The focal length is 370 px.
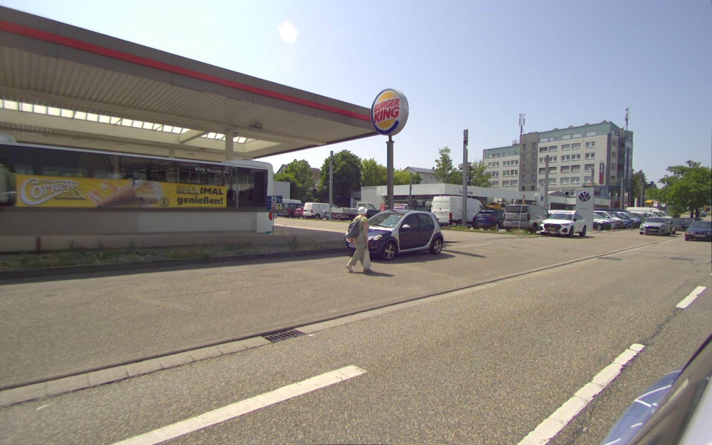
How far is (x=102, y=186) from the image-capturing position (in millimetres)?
9311

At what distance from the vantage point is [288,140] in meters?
20.8

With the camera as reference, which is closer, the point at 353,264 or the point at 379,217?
the point at 353,264

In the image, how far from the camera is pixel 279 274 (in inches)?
331

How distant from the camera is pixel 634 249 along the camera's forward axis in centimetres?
1775

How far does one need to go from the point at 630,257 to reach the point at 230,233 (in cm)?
1495

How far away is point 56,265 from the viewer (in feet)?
24.4

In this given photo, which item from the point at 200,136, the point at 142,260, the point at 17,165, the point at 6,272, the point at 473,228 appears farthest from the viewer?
the point at 473,228

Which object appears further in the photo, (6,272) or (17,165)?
(17,165)

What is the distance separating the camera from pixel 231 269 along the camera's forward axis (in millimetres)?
8769

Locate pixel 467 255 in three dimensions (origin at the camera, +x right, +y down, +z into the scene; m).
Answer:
(4.00, 1.23, 12.70)

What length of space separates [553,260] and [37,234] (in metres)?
14.8

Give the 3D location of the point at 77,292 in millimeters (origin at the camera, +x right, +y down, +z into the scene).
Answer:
(-4599, 1205, 6178)

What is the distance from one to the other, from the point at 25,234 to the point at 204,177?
16.5ft

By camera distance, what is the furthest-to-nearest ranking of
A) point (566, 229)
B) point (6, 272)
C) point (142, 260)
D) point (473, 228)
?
point (473, 228) → point (566, 229) → point (142, 260) → point (6, 272)

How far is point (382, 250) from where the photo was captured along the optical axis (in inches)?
426

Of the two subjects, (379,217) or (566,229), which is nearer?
(379,217)

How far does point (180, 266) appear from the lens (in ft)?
29.0

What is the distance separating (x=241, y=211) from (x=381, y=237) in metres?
5.54

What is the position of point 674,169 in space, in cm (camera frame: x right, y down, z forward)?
(5176, -753, 5887)

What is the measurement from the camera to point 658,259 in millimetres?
13304

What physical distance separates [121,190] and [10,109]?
13.8 meters

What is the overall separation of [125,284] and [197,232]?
4337 millimetres
